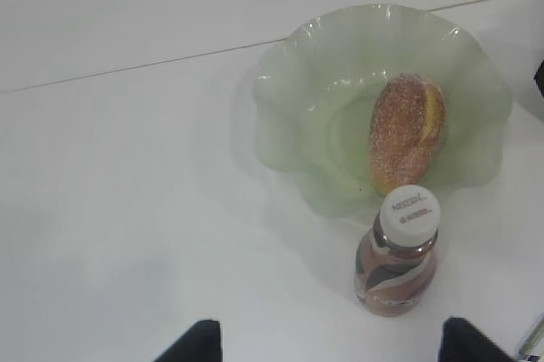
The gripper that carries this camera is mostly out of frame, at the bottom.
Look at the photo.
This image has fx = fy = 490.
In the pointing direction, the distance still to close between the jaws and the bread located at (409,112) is 12 inches.
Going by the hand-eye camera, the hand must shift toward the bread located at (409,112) up.
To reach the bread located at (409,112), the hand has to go right.
